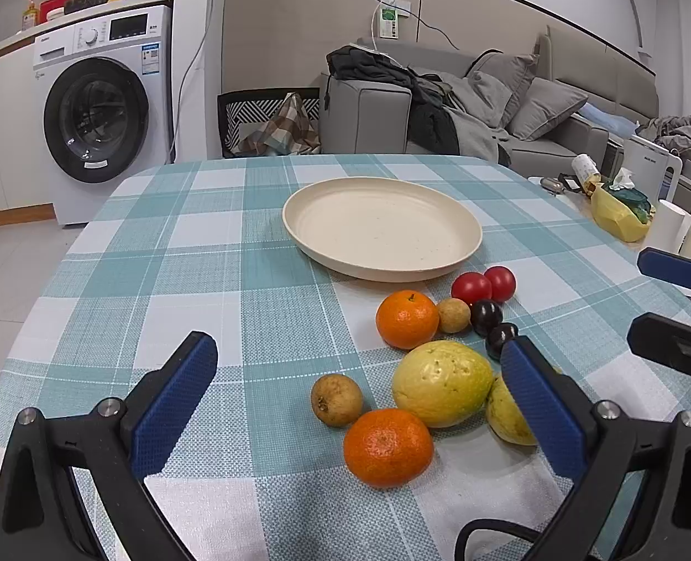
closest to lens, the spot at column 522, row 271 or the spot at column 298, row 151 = spot at column 522, row 271
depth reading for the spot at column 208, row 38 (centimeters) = 94.4
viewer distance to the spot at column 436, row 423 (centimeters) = 15.7
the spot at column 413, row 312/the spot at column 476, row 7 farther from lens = spot at column 476, row 7
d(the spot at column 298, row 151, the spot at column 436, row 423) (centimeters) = 153.6
